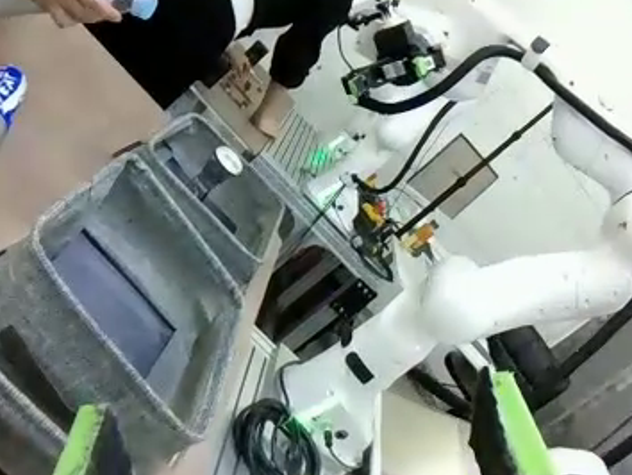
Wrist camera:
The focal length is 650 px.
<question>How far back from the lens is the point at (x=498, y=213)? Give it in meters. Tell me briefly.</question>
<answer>3.52 m, roughly.</answer>
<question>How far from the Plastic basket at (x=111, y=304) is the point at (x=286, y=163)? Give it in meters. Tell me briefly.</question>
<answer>Straight line: 1.60 m.</answer>
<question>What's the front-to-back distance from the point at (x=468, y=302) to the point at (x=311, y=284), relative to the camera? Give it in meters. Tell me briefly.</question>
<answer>1.66 m behind.</answer>
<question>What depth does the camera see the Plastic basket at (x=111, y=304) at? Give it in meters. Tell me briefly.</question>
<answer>Roughly 0.66 m.</answer>
